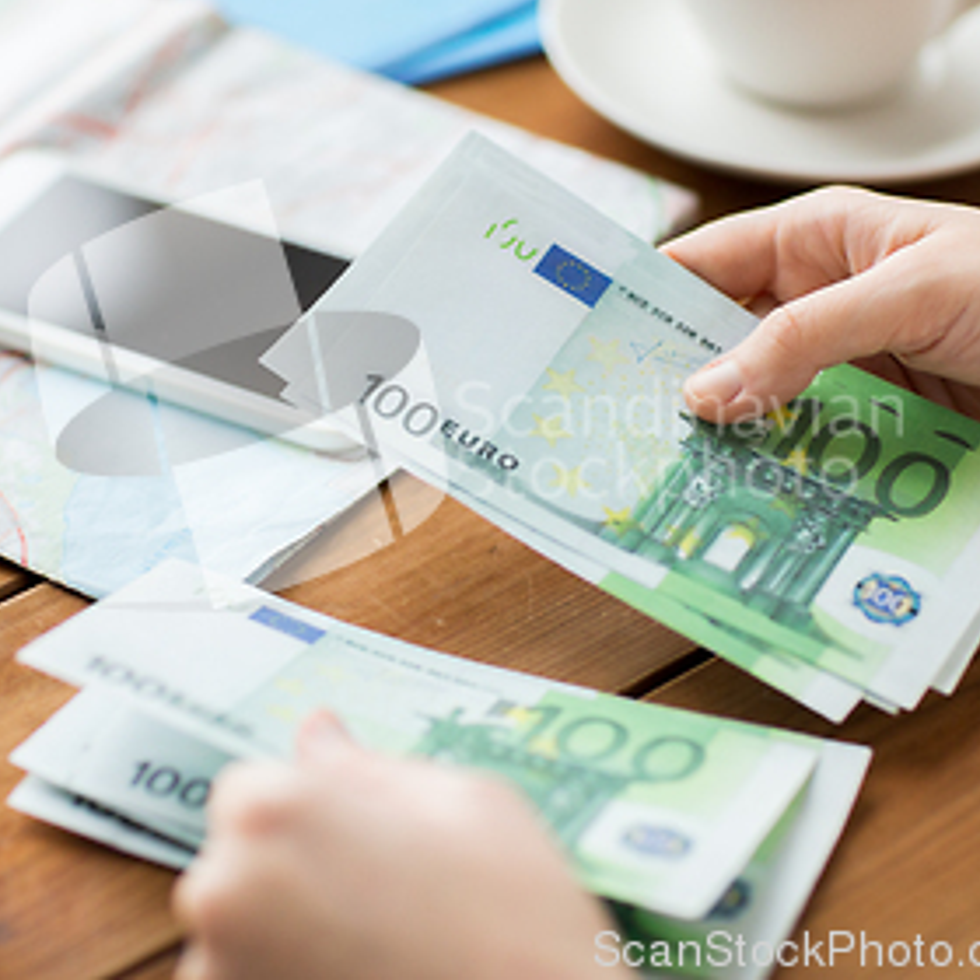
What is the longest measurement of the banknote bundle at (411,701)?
6.1 inches

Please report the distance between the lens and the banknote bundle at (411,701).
17.0 inches

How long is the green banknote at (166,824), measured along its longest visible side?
5.8 inches

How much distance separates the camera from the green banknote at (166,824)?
16.4 inches

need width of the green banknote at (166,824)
3.0 inches

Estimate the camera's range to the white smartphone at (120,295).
20.6 inches

